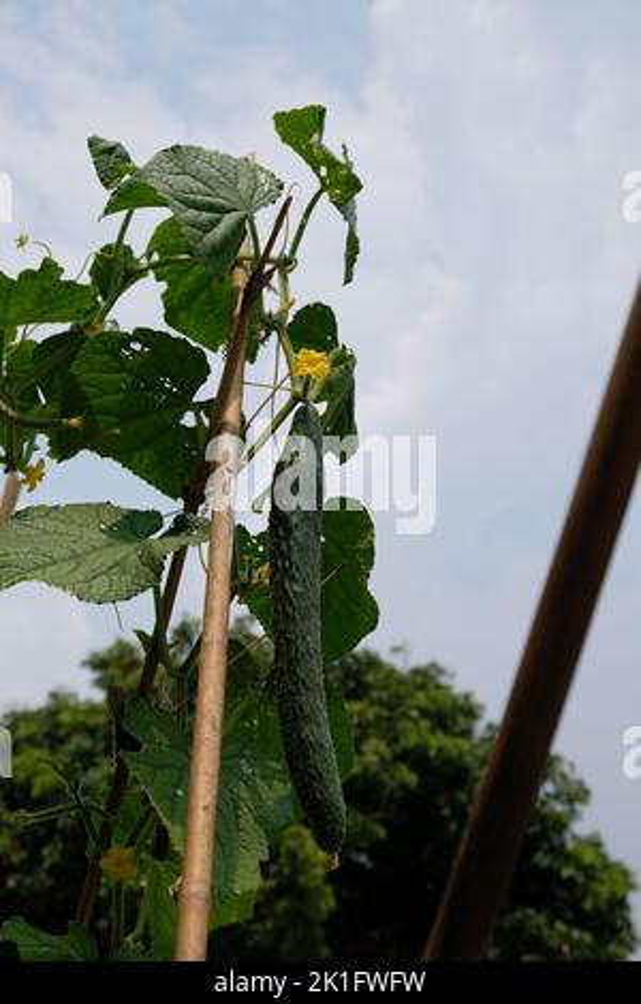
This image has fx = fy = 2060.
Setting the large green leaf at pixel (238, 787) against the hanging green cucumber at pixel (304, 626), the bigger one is the hanging green cucumber.
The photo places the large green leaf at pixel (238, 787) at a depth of 1.5 meters.
